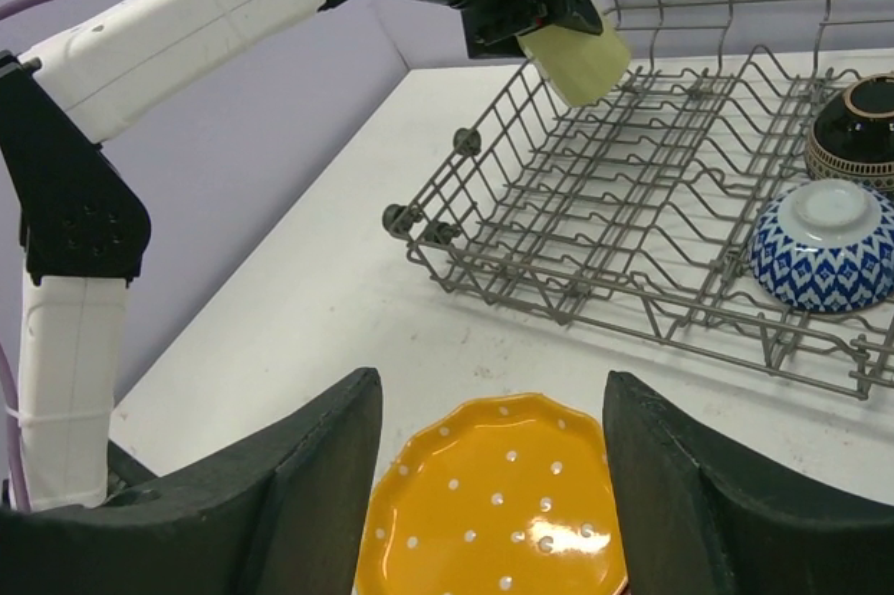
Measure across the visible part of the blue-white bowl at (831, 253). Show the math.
Actual size ~ 9.8 cm
Opposite edges: (830, 180), (830, 312)
Size in pixels = 312 - 180 = 132 px
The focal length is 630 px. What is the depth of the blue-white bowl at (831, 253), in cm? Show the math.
Depth = focal length * actual size / size in pixels = 630 * 9.8 / 132 = 46.8 cm
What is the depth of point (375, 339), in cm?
64.9
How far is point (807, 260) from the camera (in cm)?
44.8
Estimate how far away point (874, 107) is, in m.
0.485
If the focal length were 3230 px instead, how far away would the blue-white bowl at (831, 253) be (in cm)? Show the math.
Depth = focal length * actual size / size in pixels = 3230 * 9.8 / 132 = 239.8 cm
